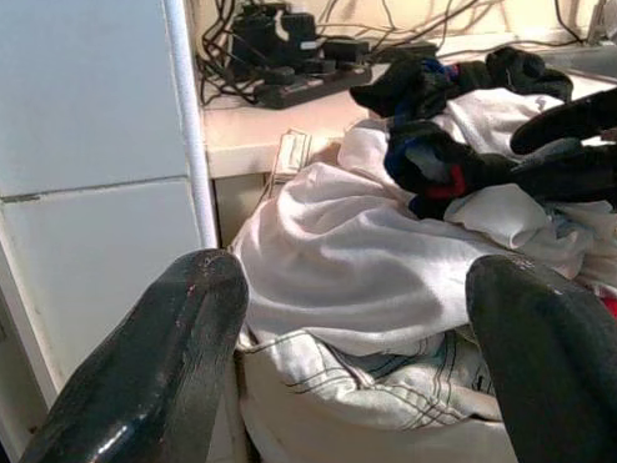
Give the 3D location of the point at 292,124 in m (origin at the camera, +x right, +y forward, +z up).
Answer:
(-0.019, 0.651, 0.137)

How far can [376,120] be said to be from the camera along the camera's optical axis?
0.431 meters

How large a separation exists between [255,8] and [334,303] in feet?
2.300

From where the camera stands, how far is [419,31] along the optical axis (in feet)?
3.357

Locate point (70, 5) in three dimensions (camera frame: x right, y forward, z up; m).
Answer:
(-0.131, 0.277, 0.125)

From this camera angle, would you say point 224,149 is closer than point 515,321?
No

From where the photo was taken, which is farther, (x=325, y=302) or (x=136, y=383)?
(x=325, y=302)

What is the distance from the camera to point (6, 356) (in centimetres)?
35.5

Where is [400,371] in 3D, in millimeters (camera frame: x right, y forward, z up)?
(55, 301, -84)

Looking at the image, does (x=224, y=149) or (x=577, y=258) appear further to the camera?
(x=224, y=149)

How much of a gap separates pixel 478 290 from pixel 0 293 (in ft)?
1.095

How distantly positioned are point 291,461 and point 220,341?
31.3 centimetres

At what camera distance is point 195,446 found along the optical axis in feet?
0.243

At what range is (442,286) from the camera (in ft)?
0.919

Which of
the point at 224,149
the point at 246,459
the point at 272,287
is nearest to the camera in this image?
the point at 272,287

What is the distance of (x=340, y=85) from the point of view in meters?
0.789

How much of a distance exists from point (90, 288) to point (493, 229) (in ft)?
0.883

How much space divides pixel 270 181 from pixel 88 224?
8.01 inches

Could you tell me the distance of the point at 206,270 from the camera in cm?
8.7

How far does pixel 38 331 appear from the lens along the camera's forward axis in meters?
0.353

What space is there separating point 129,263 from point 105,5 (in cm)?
16.7

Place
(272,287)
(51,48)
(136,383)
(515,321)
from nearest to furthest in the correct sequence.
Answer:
(136,383)
(515,321)
(51,48)
(272,287)

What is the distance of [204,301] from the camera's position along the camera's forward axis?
0.254ft
